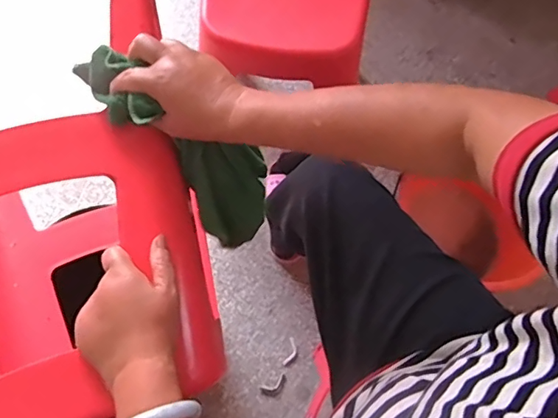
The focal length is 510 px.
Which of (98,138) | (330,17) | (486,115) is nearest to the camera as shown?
(486,115)

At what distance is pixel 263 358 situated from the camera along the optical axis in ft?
3.616

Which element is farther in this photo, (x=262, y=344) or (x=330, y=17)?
(x=262, y=344)

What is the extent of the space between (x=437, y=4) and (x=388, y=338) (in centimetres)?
111.5

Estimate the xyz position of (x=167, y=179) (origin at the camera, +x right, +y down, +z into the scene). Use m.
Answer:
(-0.124, -0.033, 0.559)

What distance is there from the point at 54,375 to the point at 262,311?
26.78 inches

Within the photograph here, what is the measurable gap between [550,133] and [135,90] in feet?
1.175

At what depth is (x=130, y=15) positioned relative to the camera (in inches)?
21.78

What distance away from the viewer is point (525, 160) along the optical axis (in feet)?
1.090

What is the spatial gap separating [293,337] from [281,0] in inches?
27.21

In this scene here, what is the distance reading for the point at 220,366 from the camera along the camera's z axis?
57.2cm

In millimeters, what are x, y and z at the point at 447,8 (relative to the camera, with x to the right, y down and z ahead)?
(471, -564, 1402)

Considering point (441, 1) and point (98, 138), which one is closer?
point (98, 138)

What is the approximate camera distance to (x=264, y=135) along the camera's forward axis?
476 mm

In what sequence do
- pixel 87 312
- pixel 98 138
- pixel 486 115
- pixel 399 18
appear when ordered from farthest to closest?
pixel 399 18 > pixel 98 138 > pixel 87 312 > pixel 486 115

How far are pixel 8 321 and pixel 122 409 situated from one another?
1.253 feet

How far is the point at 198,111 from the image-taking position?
0.479 meters

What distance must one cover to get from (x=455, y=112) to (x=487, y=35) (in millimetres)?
1149

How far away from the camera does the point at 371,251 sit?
620 mm

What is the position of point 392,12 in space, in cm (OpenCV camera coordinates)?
(30.8, -53.6, 135.9)

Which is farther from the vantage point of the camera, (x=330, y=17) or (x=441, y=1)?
(x=441, y=1)

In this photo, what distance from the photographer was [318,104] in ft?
1.478

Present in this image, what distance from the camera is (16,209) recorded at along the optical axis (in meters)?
0.825
